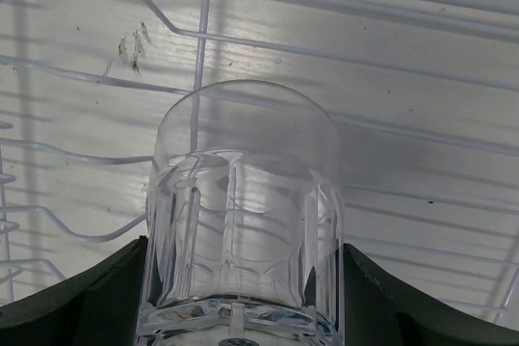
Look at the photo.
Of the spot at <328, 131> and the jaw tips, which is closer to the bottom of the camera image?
the jaw tips
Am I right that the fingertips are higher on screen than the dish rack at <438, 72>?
no
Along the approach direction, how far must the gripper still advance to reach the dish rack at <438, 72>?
roughly 0.093 m
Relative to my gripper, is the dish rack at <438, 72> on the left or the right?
right
